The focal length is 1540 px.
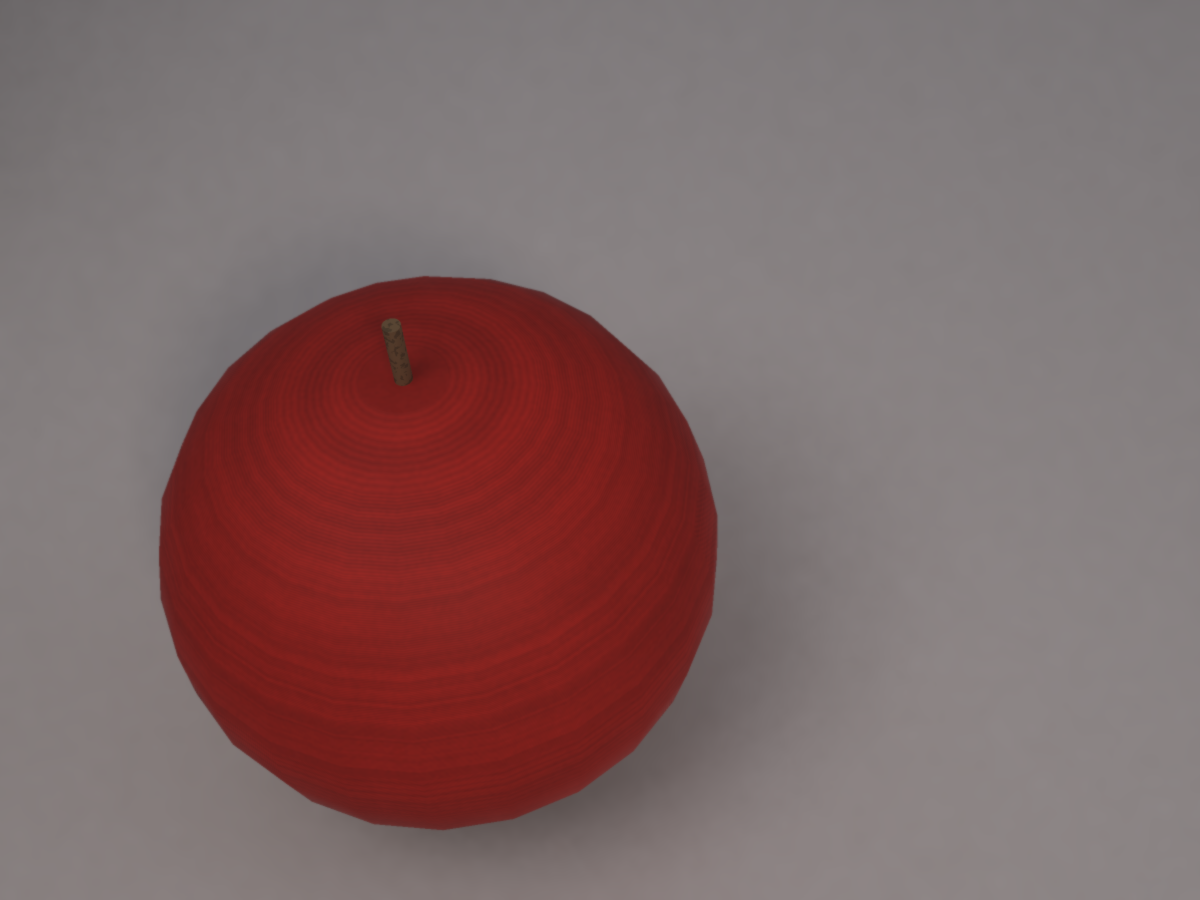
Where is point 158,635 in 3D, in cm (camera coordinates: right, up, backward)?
(-7.8, -3.3, -27.2)

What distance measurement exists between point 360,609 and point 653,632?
0.133 ft

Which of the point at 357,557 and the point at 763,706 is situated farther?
the point at 763,706

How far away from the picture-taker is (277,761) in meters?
0.210

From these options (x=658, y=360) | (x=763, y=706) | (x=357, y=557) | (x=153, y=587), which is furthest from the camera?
(x=658, y=360)

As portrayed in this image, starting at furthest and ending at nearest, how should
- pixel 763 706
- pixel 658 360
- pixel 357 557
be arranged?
pixel 658 360 > pixel 763 706 > pixel 357 557

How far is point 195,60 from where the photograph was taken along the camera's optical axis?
379 millimetres

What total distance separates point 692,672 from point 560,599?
7.0 centimetres

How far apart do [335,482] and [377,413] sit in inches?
0.43

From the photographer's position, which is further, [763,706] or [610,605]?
[763,706]

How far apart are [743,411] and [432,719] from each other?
4.70 inches

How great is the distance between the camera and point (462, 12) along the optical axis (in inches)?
15.17

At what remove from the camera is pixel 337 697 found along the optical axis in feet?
0.645

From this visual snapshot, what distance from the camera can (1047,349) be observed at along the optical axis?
303 millimetres

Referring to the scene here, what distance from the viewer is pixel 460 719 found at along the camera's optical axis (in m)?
0.197

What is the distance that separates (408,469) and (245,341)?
13.3cm

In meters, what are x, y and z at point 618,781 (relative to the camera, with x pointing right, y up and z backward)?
(0.003, -0.054, -0.249)

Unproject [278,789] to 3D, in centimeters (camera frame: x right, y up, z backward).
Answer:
(-5.3, -5.6, -25.2)

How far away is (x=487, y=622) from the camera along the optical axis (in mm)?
194

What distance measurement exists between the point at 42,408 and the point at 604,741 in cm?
15.6

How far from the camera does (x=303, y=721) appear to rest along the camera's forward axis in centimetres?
20.1

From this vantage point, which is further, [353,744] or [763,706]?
[763,706]

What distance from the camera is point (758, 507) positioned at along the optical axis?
0.926ft
